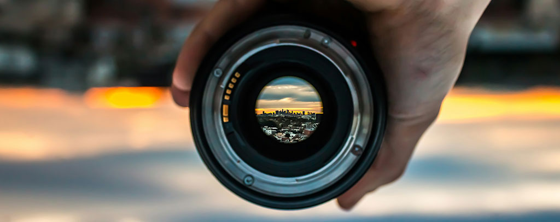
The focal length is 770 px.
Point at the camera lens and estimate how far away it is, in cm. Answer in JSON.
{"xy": [287, 112], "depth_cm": 30.7}
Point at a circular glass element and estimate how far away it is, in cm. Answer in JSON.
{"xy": [289, 109], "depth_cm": 30.6}
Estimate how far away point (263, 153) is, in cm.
30.1
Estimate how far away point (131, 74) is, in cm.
38.1
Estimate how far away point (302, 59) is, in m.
0.296
